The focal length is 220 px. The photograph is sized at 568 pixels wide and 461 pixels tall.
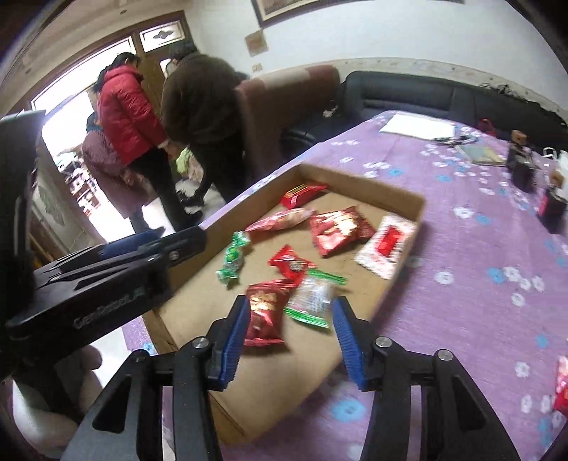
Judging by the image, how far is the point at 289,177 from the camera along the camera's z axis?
321mm

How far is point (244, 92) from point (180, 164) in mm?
1571

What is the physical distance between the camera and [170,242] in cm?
10.6

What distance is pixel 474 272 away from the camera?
6.71 inches

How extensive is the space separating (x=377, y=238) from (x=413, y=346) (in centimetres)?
11.6

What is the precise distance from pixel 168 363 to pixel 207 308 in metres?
0.158

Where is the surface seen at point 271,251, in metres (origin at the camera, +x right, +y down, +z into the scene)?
(-0.022, 0.009, 0.254)

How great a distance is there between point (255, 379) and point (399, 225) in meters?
0.212

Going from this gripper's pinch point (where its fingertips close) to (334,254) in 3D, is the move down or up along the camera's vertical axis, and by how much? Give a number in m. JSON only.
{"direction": "up", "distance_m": 0.026}

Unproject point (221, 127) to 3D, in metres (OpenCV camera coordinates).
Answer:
(-0.386, -0.658, 1.068)

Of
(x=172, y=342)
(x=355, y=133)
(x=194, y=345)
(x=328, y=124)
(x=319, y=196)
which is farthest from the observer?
(x=328, y=124)

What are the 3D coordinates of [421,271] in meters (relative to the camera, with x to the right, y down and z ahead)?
(0.134, 0.028, 0.192)

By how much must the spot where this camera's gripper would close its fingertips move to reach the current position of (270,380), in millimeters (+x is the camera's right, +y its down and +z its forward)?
(-17, 75, 24)

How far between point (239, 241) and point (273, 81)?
1294mm

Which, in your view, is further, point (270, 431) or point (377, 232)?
point (377, 232)

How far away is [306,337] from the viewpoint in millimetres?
174

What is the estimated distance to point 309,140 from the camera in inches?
46.90

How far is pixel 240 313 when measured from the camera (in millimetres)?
98

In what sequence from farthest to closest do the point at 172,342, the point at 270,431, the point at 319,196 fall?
1. the point at 319,196
2. the point at 172,342
3. the point at 270,431

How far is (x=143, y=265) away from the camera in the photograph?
0.220ft

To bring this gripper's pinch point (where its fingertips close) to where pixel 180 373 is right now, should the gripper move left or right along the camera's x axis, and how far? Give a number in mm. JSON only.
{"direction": "left", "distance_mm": 37}

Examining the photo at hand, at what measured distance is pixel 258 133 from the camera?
119.3cm

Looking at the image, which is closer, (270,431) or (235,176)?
(270,431)

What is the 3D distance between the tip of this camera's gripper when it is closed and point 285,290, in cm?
6.9

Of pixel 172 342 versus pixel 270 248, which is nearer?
pixel 172 342

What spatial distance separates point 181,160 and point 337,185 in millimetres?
2409

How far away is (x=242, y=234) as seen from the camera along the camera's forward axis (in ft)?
0.861
